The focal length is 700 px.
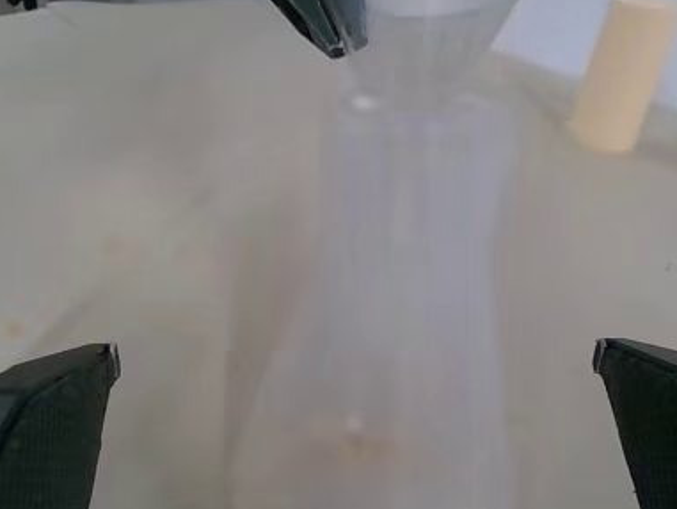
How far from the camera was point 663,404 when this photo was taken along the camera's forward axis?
8.3 cm

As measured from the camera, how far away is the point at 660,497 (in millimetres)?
83

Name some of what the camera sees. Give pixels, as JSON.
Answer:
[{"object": "bottle", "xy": [381, 360]}]

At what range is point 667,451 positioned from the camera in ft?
0.268

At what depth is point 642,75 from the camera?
56.8 centimetres
